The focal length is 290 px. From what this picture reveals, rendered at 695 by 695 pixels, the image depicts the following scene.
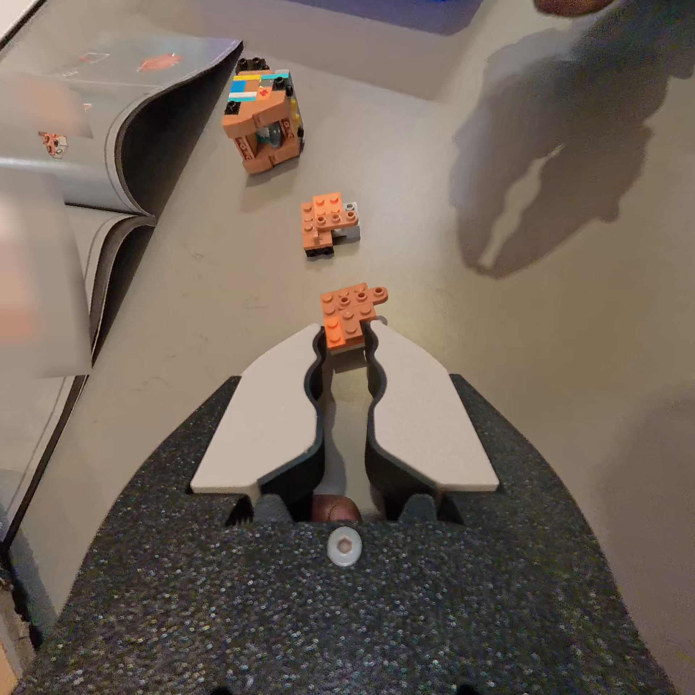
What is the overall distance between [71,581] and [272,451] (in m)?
0.151

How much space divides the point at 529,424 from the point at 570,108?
19.2 cm

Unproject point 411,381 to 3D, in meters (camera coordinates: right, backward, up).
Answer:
(0.020, -0.092, -0.011)

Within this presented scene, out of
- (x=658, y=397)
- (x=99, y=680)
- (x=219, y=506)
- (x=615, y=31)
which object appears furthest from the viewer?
(x=615, y=31)

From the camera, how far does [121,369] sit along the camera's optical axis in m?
0.161

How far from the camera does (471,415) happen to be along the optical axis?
0.080 meters

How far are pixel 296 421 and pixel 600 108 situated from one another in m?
0.250

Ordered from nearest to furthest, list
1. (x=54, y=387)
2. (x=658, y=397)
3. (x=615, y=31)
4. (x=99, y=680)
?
(x=99, y=680), (x=658, y=397), (x=54, y=387), (x=615, y=31)

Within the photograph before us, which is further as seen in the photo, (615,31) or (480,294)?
(615,31)

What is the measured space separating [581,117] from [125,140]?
0.299 metres

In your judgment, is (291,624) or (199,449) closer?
(291,624)

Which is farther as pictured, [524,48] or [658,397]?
[524,48]

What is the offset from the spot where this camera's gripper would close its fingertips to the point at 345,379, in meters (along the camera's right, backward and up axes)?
(0.000, -0.003, -0.026)

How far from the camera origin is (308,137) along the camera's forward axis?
191 millimetres

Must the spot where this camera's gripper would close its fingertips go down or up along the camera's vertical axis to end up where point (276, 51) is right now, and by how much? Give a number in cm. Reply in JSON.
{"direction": "up", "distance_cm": 21.0}

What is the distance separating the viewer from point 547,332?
0.468 feet

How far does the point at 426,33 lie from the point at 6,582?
1.276ft

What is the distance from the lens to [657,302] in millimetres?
141

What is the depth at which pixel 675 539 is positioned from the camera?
116 millimetres

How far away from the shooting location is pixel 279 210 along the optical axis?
0.586ft

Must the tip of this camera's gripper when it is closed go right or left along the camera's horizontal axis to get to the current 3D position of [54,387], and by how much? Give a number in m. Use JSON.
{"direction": "left", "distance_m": 0.157}

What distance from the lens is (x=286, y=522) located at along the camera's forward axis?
0.056 meters

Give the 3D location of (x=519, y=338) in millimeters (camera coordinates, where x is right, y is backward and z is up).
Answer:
(85, -144, 4)

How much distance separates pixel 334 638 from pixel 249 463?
0.037 m

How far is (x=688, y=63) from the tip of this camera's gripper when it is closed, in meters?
0.263

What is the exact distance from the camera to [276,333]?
15.8 centimetres

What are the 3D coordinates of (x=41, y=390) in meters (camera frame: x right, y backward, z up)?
(-0.166, -0.158, -0.023)
